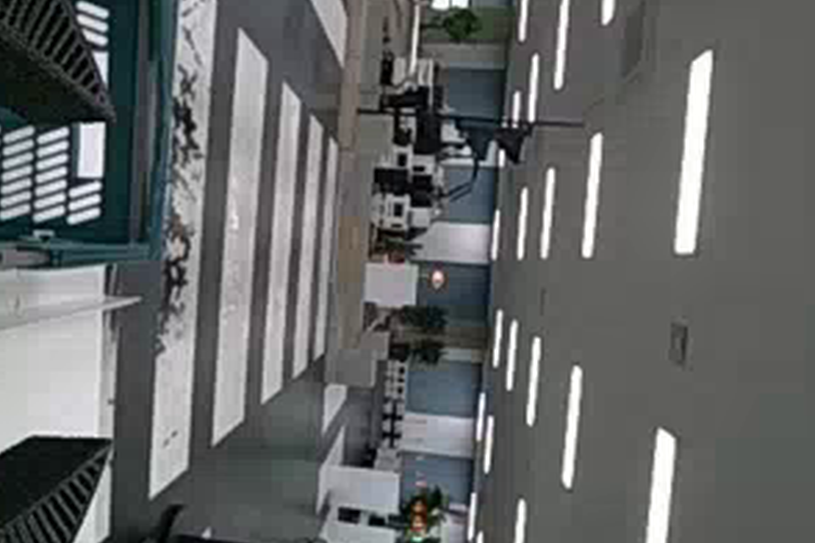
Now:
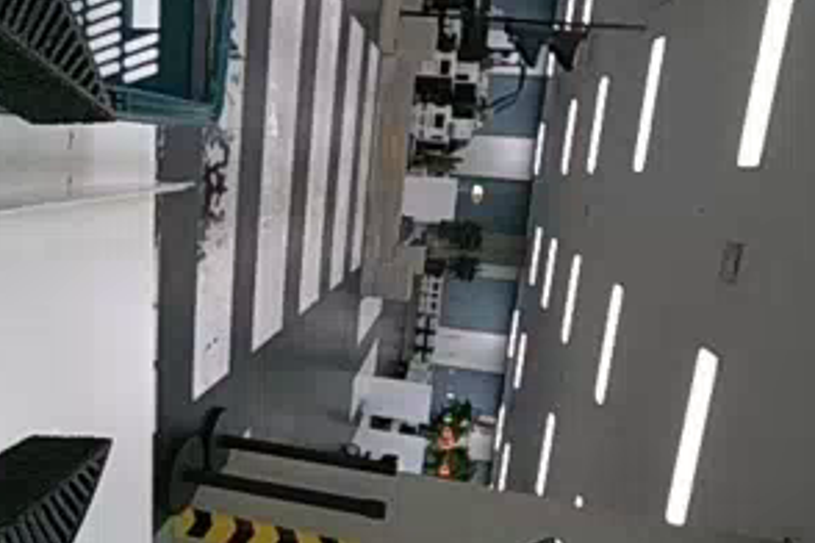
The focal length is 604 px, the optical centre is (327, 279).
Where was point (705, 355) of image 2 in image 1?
[663, 437]
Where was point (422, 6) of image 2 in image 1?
[378, 105]
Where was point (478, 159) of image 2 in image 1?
[437, 244]
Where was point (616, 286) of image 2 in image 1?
[575, 368]
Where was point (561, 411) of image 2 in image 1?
[530, 498]
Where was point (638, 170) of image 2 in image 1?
[588, 255]
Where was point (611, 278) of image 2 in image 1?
[570, 359]
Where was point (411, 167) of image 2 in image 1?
[373, 254]
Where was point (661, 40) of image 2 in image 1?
[598, 136]
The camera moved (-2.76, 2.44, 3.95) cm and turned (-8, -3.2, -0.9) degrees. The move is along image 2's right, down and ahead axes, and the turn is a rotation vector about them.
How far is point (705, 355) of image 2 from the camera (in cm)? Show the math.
Match in image 1: (663, 437)
Lens distortion: small
Without the rotation = (663, 437) rotated by (8, 3.2, 0.9) degrees = (697, 359)
Parallax in x = 697 - 705 = -8 px, too small to triangulate
Estimated depth ≈ 380.1 cm
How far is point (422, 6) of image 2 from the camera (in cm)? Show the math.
Match in image 1: (378, 105)
Lens distortion: small
Without the rotation = (378, 105) rotated by (8, 3.2, 0.9) degrees = (419, 9)
Parallax in x = 419 - 422 = -3 px, too small to triangulate
Estimated depth ≈ 648.6 cm
